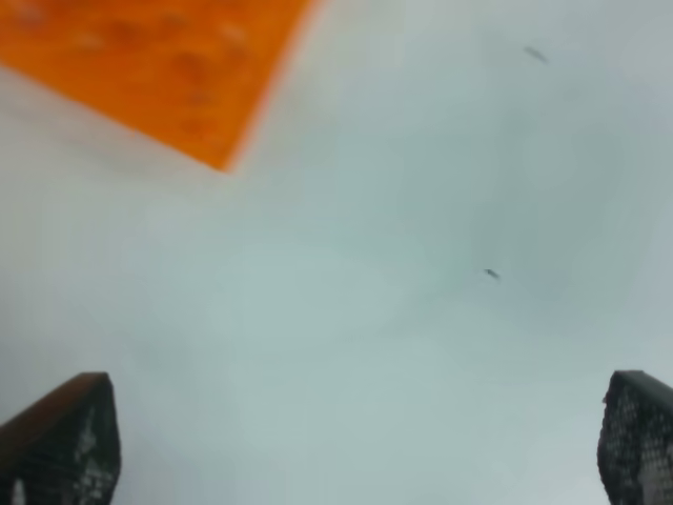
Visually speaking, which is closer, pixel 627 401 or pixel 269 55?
pixel 627 401

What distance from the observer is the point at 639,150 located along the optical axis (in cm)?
36.0

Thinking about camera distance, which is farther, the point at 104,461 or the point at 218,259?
the point at 218,259

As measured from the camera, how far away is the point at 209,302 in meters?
0.359

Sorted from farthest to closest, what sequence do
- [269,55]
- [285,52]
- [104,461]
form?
[285,52], [269,55], [104,461]

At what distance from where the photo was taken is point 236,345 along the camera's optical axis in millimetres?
360

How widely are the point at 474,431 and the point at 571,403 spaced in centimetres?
5.6

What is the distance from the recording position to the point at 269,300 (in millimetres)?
360

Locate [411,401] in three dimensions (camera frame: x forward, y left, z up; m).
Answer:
(0.361, -0.041, -0.083)

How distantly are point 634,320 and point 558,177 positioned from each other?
90mm

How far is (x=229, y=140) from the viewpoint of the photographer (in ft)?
1.150

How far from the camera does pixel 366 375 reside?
361 millimetres

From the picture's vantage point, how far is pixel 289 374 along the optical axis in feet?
1.181

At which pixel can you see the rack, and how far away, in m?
(159,63), 0.314 m

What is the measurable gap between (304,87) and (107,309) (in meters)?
0.165

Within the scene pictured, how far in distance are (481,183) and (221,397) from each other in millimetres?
188

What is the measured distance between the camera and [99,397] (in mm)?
106

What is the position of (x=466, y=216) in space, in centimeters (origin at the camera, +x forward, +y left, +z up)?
(36.0, -7.2, 2.1)
